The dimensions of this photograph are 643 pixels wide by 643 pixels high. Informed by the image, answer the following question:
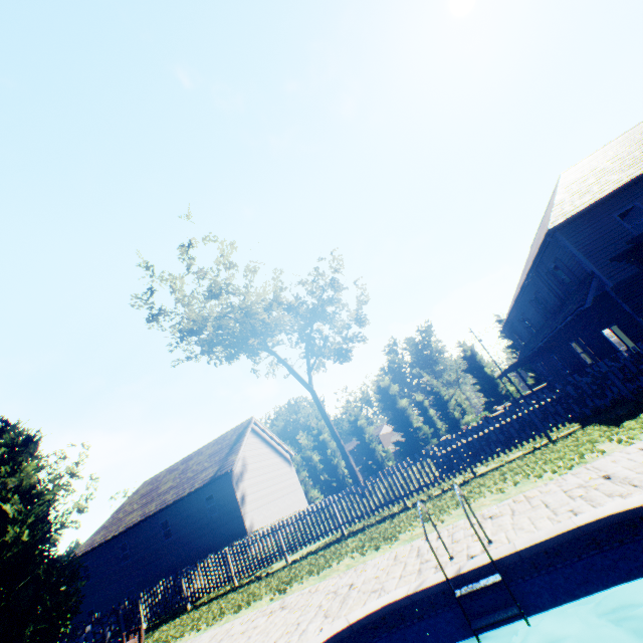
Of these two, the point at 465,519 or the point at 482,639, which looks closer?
the point at 482,639

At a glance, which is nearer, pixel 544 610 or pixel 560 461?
pixel 544 610

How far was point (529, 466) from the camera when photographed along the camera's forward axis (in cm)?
822

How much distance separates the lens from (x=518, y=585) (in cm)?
430

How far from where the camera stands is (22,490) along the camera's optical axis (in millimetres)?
17453

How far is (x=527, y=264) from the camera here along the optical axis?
2184 cm

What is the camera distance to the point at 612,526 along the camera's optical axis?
4.08 meters

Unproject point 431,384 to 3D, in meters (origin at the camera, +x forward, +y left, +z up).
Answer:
(40.16, -13.74, -7.84)

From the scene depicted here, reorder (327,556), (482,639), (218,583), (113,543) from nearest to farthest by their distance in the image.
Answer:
(482,639) → (327,556) → (218,583) → (113,543)

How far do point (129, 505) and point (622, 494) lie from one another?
3978 cm

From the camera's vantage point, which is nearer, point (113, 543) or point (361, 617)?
point (361, 617)

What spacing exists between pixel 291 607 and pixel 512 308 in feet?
82.0

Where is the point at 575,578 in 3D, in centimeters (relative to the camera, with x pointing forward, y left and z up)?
(411, -325, -328)

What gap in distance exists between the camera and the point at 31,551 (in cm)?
1514

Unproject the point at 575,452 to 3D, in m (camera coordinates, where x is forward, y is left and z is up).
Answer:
(7.53, -5.94, -3.07)

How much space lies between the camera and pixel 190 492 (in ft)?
86.7

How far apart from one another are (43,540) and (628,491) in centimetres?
2280

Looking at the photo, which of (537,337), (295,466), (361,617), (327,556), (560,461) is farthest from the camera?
(295,466)

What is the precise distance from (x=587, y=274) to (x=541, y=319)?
873cm

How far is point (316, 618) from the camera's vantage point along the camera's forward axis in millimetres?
5629

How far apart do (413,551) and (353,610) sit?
1.87 meters

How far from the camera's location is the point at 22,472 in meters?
16.4

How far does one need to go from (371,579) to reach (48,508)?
19.0 metres
